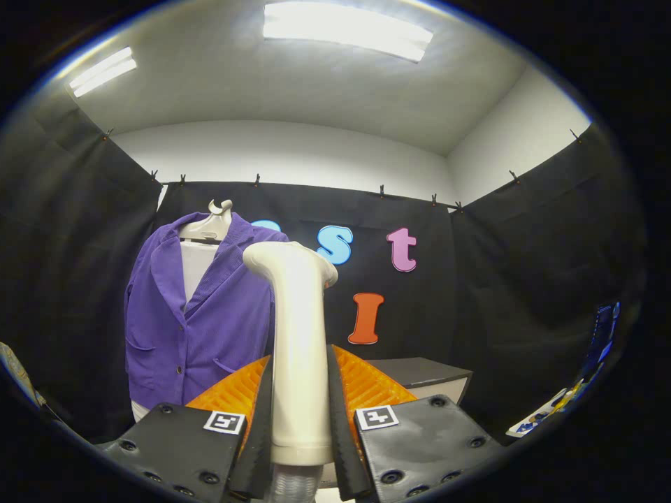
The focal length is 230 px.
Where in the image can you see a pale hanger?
(210, 224)

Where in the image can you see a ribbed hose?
[294,483]

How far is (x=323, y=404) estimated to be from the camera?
0.270 feet

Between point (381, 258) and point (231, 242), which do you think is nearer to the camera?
point (231, 242)

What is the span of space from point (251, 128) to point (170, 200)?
165.5 centimetres

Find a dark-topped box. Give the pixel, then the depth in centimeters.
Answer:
(427, 374), 58.6 centimeters

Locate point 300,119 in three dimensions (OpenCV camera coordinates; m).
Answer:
(-0.347, -1.845, 2.311)

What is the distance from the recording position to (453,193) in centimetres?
239.9

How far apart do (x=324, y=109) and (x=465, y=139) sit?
5.544ft

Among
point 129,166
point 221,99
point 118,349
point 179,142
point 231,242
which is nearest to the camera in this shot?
point 231,242

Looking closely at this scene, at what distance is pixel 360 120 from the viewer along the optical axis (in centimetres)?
227.1

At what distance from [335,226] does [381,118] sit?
1896mm

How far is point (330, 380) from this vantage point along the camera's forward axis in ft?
0.31

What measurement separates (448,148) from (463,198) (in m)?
0.84

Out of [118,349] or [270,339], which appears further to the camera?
[118,349]

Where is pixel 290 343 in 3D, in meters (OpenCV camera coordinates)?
(-0.023, 0.057, 0.112)

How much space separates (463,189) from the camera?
2230mm

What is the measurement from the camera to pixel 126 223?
88.0cm

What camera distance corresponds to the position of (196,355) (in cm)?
38.5

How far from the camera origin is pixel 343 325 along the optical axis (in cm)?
113.8
